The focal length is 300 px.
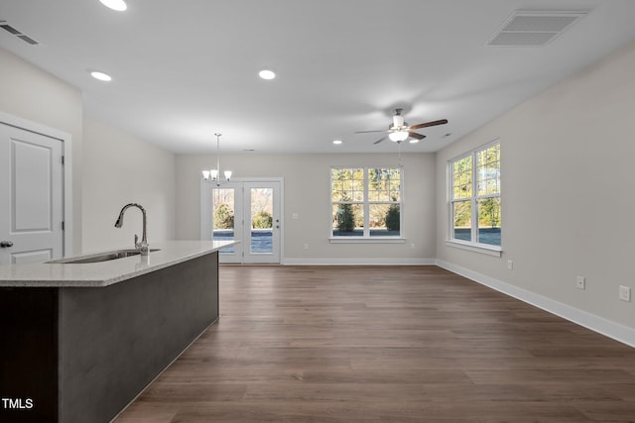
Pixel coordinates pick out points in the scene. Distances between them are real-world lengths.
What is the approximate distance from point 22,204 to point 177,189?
165 inches

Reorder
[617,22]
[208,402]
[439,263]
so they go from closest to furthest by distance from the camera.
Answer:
[208,402] → [617,22] → [439,263]

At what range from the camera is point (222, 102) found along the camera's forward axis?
3840mm

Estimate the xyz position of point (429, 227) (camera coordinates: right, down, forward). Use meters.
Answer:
(2.56, 0.36, 6.92)

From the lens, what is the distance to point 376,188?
278 inches

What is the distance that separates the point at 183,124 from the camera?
186 inches

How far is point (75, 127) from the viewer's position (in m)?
3.45

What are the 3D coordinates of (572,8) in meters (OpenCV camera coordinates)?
(1.81, -1.44, 2.14)

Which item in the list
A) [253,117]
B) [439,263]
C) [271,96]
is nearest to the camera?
[271,96]

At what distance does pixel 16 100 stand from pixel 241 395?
329cm

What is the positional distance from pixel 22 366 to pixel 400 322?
9.57ft

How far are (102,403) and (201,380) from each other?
0.61 metres

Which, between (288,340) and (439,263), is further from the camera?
(439,263)

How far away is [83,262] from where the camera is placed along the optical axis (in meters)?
2.17

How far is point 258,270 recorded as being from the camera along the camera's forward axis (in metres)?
6.24

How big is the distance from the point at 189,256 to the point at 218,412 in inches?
38.5

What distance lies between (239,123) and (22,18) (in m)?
2.65

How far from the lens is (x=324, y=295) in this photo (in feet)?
14.0

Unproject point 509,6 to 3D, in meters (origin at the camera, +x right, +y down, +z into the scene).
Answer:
(1.35, -1.44, 2.12)

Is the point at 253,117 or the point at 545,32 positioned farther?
the point at 253,117

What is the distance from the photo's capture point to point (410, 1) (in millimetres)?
2072

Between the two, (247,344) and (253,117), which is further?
(253,117)

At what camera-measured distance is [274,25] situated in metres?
2.32
